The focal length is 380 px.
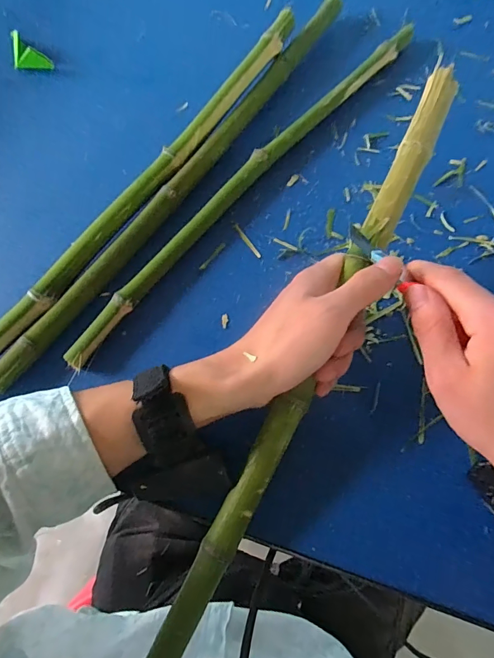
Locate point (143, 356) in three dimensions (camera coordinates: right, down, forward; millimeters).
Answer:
(-91, 24, 328)

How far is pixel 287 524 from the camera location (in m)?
0.290

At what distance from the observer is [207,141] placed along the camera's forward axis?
0.371 m

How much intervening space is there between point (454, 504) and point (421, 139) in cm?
27.4

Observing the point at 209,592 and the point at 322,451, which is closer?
the point at 209,592

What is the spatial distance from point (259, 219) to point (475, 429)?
24.6 centimetres

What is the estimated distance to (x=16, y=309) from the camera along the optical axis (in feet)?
1.020

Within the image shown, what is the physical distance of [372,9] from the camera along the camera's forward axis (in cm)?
45.7

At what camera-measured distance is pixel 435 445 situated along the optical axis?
30.9 centimetres

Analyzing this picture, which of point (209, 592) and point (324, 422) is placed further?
point (324, 422)

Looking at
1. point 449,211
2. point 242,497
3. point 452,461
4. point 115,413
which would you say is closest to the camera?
point 115,413

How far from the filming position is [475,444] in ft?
0.774

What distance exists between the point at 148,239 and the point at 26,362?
0.150m

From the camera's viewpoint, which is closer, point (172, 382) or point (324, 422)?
point (172, 382)

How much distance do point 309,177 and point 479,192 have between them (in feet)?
0.527

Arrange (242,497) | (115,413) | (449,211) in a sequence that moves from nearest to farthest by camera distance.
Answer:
(115,413), (242,497), (449,211)

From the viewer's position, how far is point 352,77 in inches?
15.91

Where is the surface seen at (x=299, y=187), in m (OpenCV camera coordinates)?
(0.050, -0.135, 0.384)

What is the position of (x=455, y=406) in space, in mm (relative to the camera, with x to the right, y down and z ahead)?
(125, 48, 237)

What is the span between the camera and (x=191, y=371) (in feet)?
0.811

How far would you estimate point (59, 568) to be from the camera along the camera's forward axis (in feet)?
3.342

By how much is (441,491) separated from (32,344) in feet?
1.137

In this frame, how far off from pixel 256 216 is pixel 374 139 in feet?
0.475
